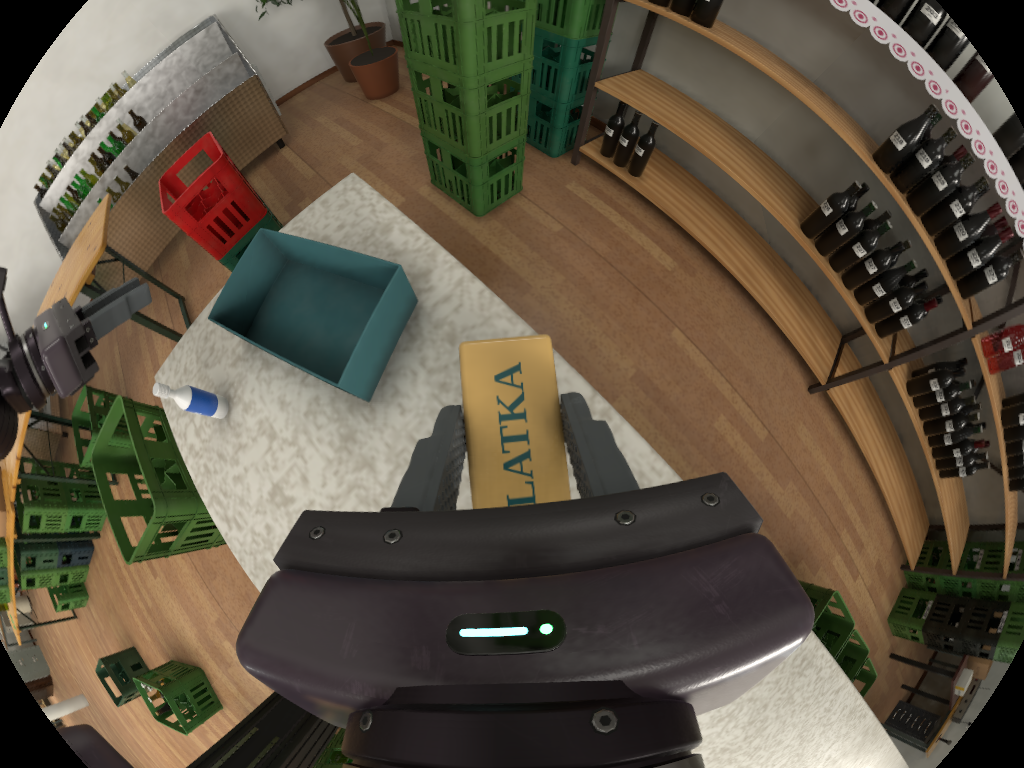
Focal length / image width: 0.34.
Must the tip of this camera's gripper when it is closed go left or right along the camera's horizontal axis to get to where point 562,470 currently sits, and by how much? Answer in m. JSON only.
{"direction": "right", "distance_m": 0.022}

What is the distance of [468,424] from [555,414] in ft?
0.130

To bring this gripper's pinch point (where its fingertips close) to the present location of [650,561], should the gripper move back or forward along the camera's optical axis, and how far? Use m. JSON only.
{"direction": "back", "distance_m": 0.108}

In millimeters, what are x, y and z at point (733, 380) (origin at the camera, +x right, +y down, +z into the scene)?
(911, -14, 1218)

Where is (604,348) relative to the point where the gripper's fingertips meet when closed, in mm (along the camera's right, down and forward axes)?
(338, -146, 1063)

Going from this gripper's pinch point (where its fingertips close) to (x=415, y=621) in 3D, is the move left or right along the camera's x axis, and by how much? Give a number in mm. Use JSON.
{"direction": "left", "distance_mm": 17}

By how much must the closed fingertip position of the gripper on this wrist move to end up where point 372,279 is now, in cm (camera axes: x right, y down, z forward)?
(-17.3, -14.5, 22.6)

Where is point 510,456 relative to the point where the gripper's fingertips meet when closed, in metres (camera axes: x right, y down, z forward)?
(-0.001, 0.016, -0.012)

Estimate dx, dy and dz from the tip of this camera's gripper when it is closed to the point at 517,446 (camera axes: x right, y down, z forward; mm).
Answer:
(2, 12, -11)

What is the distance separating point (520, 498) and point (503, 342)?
7.2 centimetres

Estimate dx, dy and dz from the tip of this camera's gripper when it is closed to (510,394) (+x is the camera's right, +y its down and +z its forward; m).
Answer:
(-0.001, -0.011, -0.006)

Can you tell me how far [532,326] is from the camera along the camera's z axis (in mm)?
1236

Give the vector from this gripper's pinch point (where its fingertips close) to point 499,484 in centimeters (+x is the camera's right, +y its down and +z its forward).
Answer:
(-0.6, 2.8, -1.5)

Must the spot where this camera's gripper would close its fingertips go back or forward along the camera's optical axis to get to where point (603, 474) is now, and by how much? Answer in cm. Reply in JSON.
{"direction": "back", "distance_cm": 6.4}

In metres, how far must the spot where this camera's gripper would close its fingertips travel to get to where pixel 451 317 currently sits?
0.273

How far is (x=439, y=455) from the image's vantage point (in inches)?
4.76

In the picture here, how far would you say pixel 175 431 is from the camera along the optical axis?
0.358m

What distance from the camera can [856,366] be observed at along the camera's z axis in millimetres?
1128

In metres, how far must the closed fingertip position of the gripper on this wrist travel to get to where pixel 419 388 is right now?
0.248
